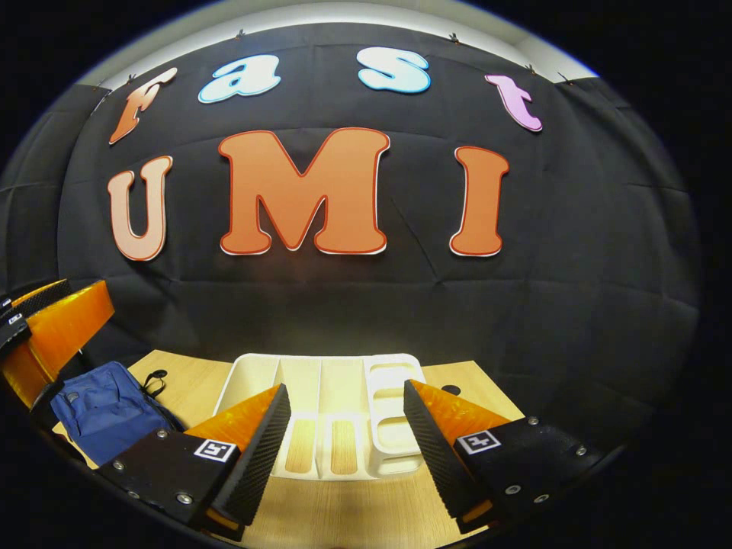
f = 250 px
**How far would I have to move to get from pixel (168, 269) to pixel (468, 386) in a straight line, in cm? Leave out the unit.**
92.9

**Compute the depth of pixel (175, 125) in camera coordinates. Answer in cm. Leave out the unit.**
41.1

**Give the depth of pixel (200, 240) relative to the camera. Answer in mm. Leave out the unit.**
510

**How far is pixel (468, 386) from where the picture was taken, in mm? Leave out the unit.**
592

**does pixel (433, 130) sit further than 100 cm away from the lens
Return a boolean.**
false

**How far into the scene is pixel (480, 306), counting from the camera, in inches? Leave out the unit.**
25.7

